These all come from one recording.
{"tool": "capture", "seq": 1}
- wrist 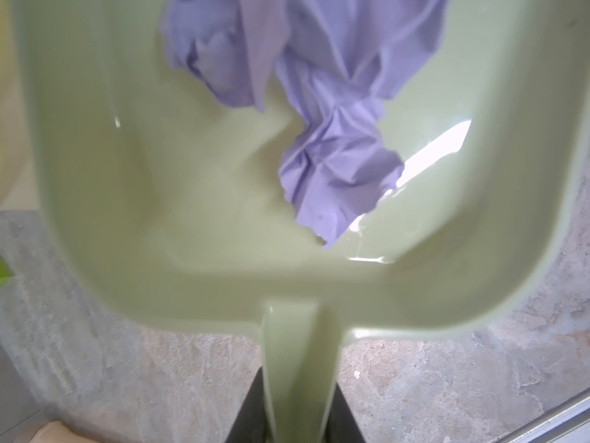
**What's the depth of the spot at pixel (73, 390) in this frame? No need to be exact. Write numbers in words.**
Thirty-three centimetres.

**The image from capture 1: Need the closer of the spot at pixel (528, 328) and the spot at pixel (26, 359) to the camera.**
The spot at pixel (528, 328).

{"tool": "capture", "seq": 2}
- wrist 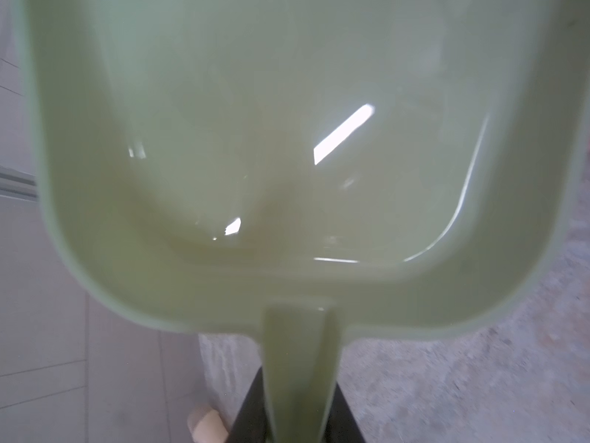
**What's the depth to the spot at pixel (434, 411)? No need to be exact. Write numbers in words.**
Twenty-six centimetres.

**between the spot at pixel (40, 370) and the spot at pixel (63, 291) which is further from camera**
The spot at pixel (63, 291).

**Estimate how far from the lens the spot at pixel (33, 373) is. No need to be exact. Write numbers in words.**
Thirty-two centimetres.

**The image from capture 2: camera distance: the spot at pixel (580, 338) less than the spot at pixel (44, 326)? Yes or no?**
Yes.

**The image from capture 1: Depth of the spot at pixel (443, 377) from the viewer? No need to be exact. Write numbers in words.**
Twenty-six centimetres.

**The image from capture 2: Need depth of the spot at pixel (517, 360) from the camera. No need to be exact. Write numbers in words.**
Twenty-three centimetres.

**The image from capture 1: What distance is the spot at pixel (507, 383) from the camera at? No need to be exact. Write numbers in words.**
Twenty-five centimetres.

